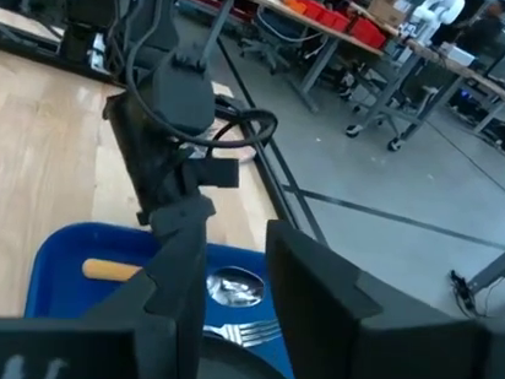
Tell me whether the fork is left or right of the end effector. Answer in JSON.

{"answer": "right"}

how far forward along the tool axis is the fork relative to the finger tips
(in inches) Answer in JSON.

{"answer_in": 9.7}

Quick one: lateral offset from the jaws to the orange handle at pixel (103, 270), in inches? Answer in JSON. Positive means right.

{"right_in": -4.3}

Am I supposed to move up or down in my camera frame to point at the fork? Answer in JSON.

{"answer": "down"}

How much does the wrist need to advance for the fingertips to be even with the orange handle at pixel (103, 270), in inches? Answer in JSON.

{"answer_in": 10.2}

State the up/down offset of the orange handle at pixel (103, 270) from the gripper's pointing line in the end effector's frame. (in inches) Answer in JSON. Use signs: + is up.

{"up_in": -7.7}

